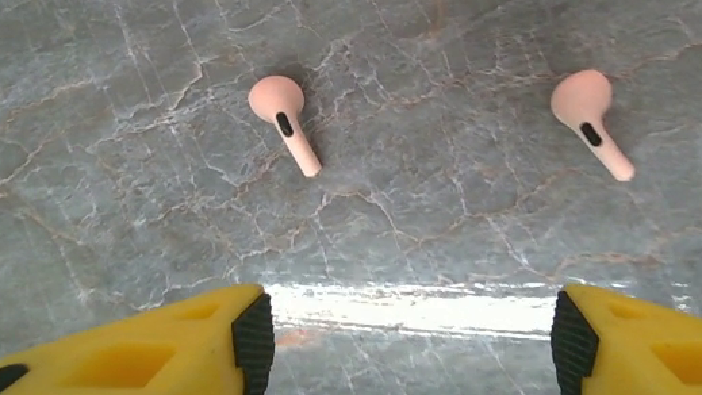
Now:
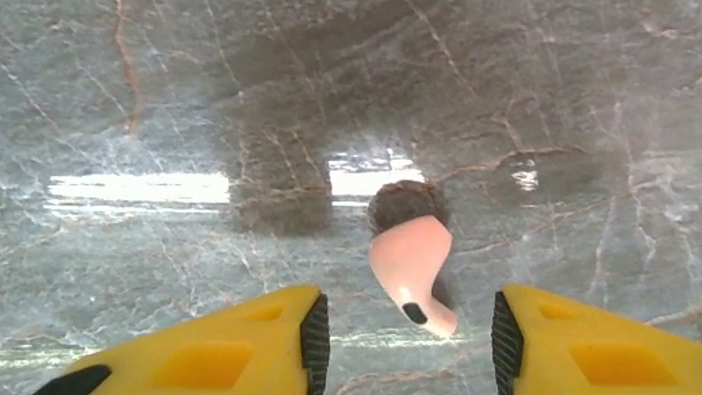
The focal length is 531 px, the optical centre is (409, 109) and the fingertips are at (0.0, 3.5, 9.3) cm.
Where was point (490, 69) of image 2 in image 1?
out of view
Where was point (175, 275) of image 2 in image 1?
[446, 146]
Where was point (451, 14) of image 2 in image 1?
out of view
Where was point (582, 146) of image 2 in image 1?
out of view
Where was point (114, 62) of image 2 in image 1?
out of view
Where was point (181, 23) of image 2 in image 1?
out of view
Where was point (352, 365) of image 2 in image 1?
[570, 241]
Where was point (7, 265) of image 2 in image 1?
[347, 134]
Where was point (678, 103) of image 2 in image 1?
out of view
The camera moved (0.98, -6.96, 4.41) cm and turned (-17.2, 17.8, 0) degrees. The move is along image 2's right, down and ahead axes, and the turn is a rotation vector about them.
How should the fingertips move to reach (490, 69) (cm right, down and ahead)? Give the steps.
Match in image 1: out of view, so can't triangulate
Depth ≈ 9.4 cm
Right of the camera = (x − centre x) × depth ÷ focal length = (490 − 409) × 9.4 ÷ 531 = 1.4 cm
Down from the camera = (y − centre y) × depth ÷ focal length = (69 − 109) × 9.4 ÷ 531 = -0.7 cm
From the fingertips = (right, down, depth) − fingertips = (1.4, -0.7, 9.4) − (0.0, 3.5, 9.3) = (1.4, -4.2, 0.1) cm
Between the fingers? no
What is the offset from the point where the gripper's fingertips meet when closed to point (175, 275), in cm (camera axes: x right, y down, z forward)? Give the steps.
Match in image 1: (446, 146)
Lens distortion: small
Corrected for the turn = (446, 146) rotated by (17.2, -17.8, 0) degrees = (276, -18)
Disparity in y = -18 − 275 = -293 px
Pixels from centre = -18 − 109 = -127 px
Depth = (focal length × move down − pixels from centre × move ahead) ÷ disparity = (531 × (-6.96) − (-127) × 4.41) ÷ (-293) = (-3695.76 − (-560.07)) ÷ (-293) = -3135.69 ÷ (-293) = 10.7 cm
Right of the camera = (x − centre x) × depth ÷ focal length = (175 − 409) × 10.7 ÷ 531 = -4.7 cm
Down from the camera = (y − centre y) × depth ÷ focal length = (275 − 109) × 10.7 ÷ 531 = 3.3 cm
From the fingertips = (right, down, depth) − fingertips = (-4.7, 3.3, 10.7) − (0.0, 3.5, 9.3) = (-4.7, -0.2, 1.4) cm
Between the fingers? maybe
